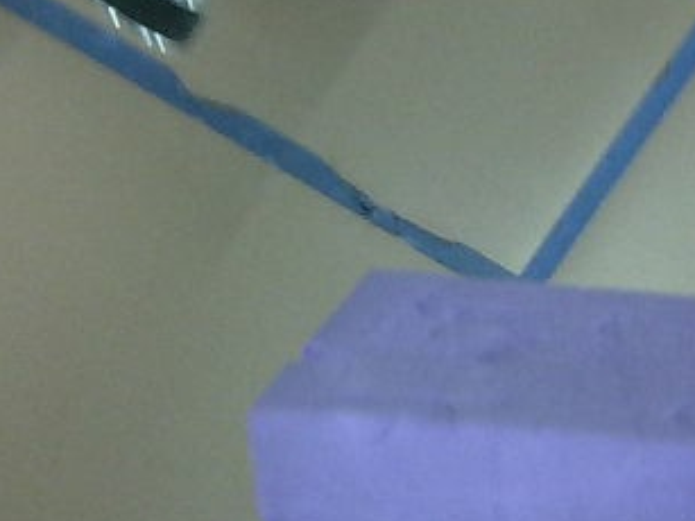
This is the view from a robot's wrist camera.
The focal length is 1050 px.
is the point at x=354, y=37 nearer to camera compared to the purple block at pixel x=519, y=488 no
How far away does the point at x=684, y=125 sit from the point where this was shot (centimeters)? Maybe 34.0 centimeters.
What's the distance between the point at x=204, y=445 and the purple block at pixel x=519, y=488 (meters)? Looks like 0.259 meters.
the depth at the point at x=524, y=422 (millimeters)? About 117 millimeters from the camera.
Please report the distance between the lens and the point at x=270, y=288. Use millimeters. Maybe 348 millimeters.
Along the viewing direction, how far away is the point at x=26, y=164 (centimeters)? Its depth is about 32.6 centimeters.
